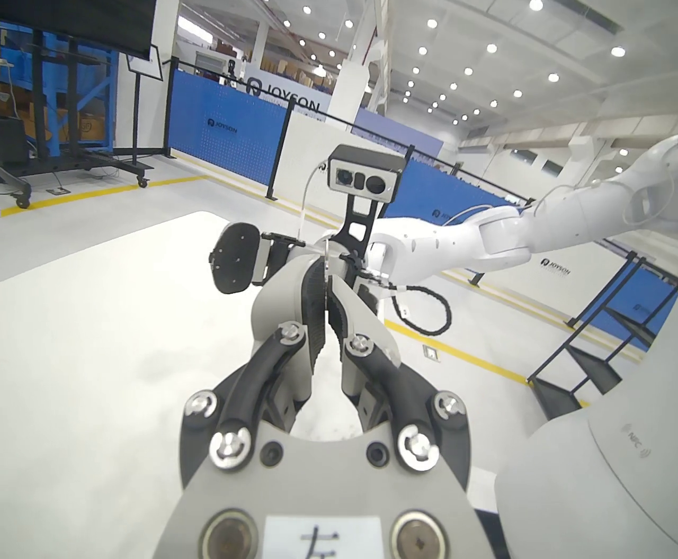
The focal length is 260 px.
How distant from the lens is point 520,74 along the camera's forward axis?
4313mm

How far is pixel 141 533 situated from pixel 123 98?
397.3 cm

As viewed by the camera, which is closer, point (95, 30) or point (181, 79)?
point (95, 30)

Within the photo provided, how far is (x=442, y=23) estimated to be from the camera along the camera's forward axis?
3.92 m

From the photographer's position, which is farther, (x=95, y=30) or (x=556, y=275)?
(x=556, y=275)

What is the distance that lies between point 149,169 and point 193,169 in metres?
0.67

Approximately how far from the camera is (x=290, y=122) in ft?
10.02

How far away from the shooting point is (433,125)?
6320 mm

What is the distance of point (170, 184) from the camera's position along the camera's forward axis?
2.74 m

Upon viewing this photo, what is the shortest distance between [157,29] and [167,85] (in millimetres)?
632

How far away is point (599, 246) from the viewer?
3202 mm

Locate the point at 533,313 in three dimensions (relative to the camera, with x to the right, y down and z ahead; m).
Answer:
(3.009, 0.483, 3.621)

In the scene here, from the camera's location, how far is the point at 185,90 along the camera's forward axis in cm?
315.4

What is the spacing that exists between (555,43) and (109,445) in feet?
19.02

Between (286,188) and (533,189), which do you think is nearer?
(286,188)

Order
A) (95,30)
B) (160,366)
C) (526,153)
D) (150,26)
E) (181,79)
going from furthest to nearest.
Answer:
(526,153)
(181,79)
(150,26)
(95,30)
(160,366)

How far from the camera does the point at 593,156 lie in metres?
4.17

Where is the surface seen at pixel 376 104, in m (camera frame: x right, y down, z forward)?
(1.122, -4.210, 5.924)

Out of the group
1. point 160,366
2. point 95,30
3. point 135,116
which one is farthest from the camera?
point 135,116

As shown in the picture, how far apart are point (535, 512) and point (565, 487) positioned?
66mm

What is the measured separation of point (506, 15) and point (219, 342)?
5.42 metres

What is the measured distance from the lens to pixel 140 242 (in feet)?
1.67

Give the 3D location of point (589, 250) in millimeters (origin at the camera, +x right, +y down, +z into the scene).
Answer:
(3557, -408, 3251)
